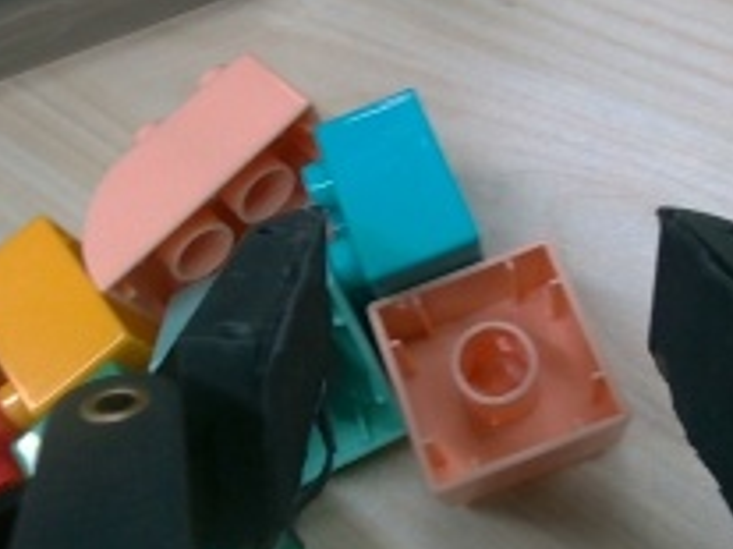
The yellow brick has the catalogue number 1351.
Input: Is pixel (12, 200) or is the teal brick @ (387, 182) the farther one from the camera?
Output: Pixel (12, 200)
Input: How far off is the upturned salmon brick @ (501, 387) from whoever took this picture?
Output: Around 12.6 centimeters
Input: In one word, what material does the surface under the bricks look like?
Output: Wood
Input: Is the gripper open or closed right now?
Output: It is open
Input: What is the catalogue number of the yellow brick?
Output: The yellow brick's catalogue number is 1351.
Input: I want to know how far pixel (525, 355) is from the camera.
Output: Around 11.9 centimeters
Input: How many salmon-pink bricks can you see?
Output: Two bricks
